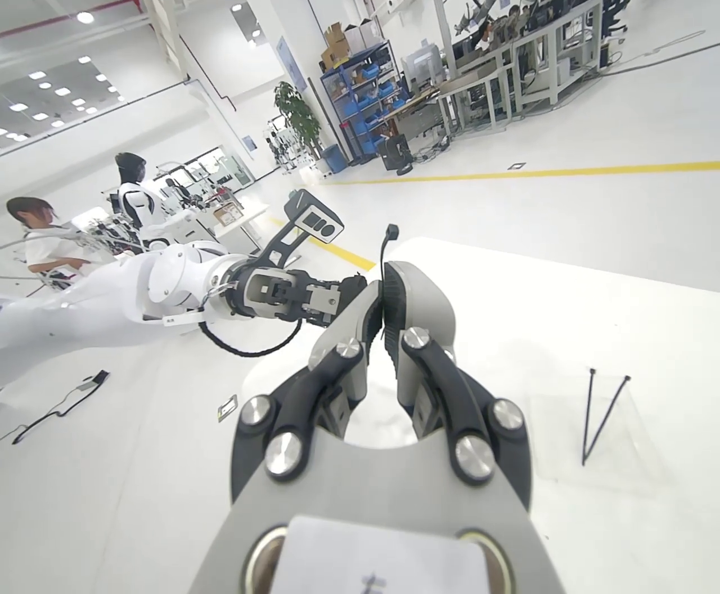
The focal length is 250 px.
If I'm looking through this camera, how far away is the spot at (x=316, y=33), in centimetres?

approx. 370.5 cm

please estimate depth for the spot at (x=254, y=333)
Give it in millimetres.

approx. 2050 mm

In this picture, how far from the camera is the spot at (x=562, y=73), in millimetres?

approx. 2892 mm

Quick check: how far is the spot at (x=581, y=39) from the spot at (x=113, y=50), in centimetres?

approx. 782.1 cm

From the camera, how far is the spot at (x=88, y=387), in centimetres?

approx. 249.5 cm

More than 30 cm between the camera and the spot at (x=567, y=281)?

yep

